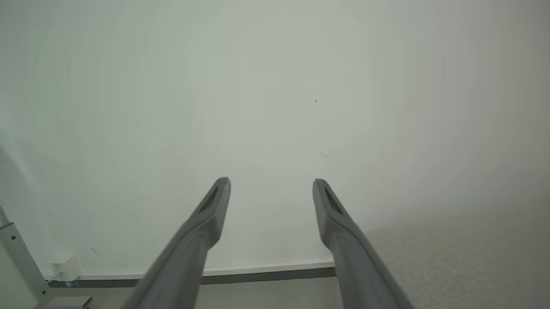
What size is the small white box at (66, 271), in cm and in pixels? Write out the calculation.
Actual size ≈ 11.2 cm
Opposite edges: (63, 253), (68, 281)
Size in pixels = √((68 − 63)² + (281 − 253)²) = 28 px
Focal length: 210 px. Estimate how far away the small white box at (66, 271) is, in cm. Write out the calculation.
Distance = focal length × actual size ÷ size in pixels = 210 × 11.2 ÷ 28 = 84.0 cm
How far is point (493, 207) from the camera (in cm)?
62.0
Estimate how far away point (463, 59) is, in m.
0.505
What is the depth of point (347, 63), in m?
0.536
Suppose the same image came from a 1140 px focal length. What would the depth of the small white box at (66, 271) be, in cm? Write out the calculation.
Distance = focal length × actual size ÷ size in pixels = 1140 × 11.2 ÷ 28 = 456.0 cm
